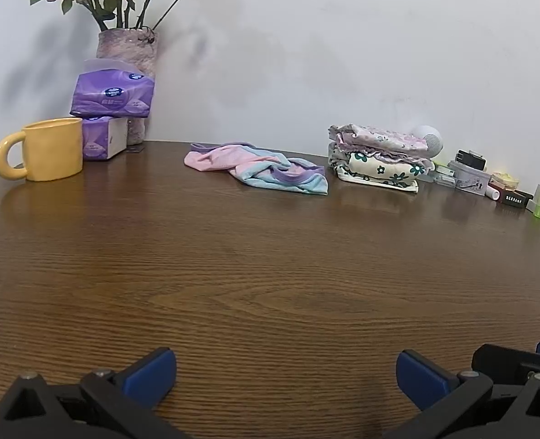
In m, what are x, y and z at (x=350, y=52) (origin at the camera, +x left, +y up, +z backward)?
(-0.177, 0.395, -0.705)

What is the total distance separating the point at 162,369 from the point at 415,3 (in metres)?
0.90

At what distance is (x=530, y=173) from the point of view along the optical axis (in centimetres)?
84.7

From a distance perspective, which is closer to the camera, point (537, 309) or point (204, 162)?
point (537, 309)

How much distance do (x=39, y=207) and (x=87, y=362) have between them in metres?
0.25

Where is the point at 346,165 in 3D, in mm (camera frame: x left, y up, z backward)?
(-134, 98, -593)

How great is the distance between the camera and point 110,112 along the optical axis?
19.28 inches

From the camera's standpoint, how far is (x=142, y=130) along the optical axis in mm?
667

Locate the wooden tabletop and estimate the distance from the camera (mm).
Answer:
(270, 271), 254 mm

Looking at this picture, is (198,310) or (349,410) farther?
(198,310)

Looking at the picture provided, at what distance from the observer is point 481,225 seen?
48.9 cm

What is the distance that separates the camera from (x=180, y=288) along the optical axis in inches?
8.50

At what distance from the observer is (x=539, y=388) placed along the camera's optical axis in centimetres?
6.3

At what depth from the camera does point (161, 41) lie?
660 millimetres

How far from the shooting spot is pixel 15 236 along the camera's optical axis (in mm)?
250

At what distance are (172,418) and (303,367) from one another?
0.243ft

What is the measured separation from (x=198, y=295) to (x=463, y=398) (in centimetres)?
17.3
